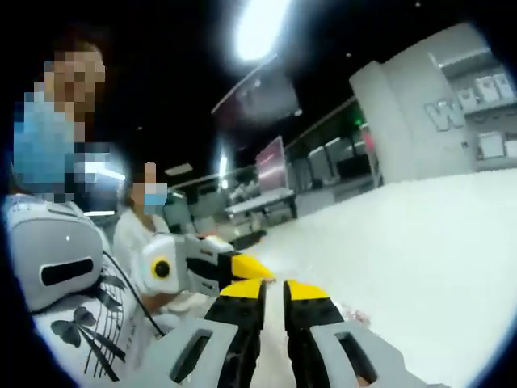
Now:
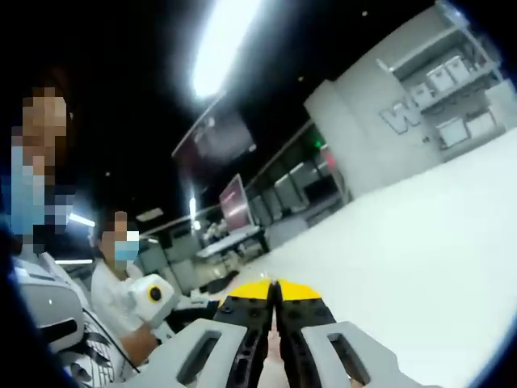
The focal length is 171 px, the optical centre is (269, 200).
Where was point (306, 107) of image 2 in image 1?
[351, 83]
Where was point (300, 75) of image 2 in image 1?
[349, 51]
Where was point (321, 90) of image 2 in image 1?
[368, 70]
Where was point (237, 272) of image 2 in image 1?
[264, 232]
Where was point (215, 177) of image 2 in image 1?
[255, 137]
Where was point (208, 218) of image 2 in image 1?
[237, 178]
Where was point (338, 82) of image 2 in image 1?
[387, 65]
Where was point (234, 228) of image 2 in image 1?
[266, 189]
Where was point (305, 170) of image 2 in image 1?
[341, 146]
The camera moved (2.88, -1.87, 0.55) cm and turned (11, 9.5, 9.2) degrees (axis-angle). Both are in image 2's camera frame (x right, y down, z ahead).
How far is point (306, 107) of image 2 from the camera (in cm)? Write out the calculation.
Same point in image 1: (351, 83)
Lens distortion: too large to triangulate
Estimated depth: about 307.1 cm
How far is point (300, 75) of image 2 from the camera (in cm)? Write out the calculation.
Same point in image 1: (349, 51)
Lens distortion: too large to triangulate
Estimated depth: about 248.2 cm
